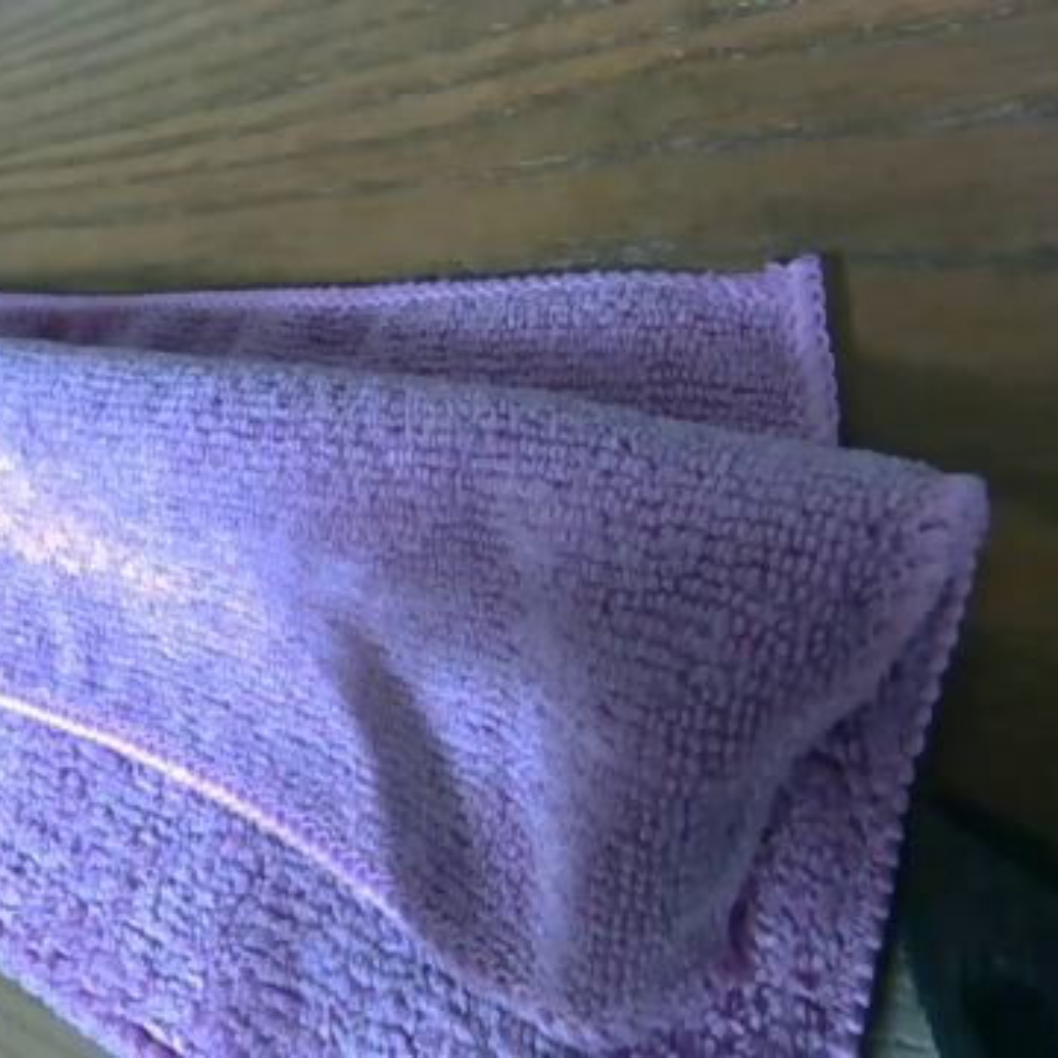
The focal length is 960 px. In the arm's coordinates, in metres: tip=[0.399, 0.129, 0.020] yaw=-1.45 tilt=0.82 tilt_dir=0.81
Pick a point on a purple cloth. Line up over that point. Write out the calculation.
Purple cloth: at (383, 612)
Going straight down, the gripper lands at: (477, 859)
Gap right in the picture ≈ -0.011 m
Gap up in the picture ≈ 0.027 m
Picture right, in the arm's axes = (cos(yaw), sin(yaw)) = (cos(-1.45), sin(-1.45)) = (0.121, -0.993)
Picture up, in the arm's axes = (-sin(yaw), cos(yaw)) = (0.993, 0.121)
Move = gap right × picture right + gap up × picture up = -0.011 × (0.121, -0.993) + 0.027 × (0.993, 0.121) = (0.025, 0.014) m
Target = tip + move = (0.399, 0.129) + (0.025, 0.014) = (0.424, 0.143) m
Distance to move = √(0.025² + 0.014²) = 0.029 m
Lined up already (within 0.02 m)? 0.029 ≥ 0.02, so no
